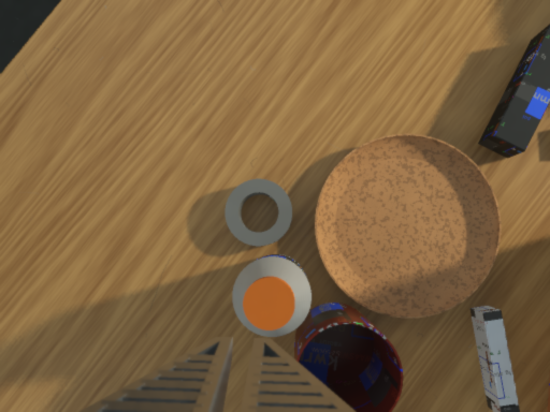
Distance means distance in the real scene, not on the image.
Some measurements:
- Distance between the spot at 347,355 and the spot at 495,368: 11 cm
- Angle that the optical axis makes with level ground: 85°
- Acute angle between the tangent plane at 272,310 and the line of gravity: 90°
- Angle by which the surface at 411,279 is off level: 0°
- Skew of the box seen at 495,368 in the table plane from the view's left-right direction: 81°
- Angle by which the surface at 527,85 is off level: 1°
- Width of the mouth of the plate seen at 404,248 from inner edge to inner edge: 14 cm
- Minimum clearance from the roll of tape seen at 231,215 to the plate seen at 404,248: 2 cm
